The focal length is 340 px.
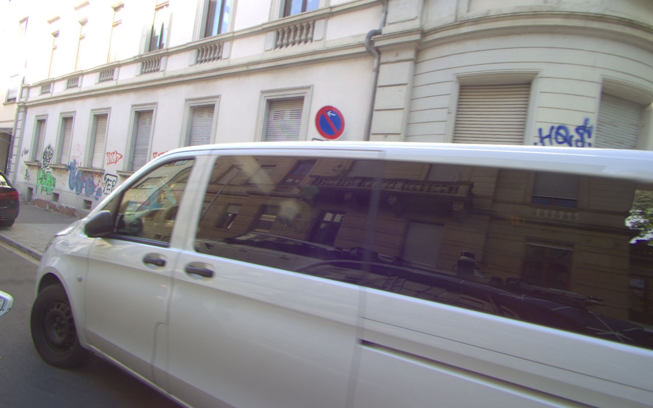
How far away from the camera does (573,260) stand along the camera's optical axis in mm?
1080

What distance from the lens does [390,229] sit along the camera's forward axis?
4.43 feet

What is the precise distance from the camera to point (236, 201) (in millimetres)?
1772

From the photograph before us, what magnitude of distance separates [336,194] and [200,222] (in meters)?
0.90

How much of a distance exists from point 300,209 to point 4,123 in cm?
2332

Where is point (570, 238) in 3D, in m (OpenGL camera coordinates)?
(0.77, -0.08, -1.07)

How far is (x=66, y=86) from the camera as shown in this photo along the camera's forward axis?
43.7 ft

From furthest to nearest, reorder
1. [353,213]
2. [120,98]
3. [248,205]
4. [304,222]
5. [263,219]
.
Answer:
[120,98] > [248,205] > [263,219] > [304,222] > [353,213]

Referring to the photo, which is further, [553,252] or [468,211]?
[468,211]

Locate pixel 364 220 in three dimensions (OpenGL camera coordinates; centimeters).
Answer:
(15, -3, -140)

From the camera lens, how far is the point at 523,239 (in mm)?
1163

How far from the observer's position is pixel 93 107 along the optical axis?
11860mm

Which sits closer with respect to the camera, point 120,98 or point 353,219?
point 353,219

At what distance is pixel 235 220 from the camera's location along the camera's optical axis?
173 cm

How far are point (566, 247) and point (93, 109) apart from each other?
14.5 meters

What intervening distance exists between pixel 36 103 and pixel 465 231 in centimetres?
1948

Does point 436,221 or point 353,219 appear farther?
point 353,219

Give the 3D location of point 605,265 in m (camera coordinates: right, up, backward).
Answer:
(0.85, -0.15, -1.02)

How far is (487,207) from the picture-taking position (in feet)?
4.04

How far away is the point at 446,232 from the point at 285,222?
0.78m

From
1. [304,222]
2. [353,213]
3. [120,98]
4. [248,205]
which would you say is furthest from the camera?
[120,98]

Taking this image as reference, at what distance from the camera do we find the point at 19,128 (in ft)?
51.3

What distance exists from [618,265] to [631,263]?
3 centimetres
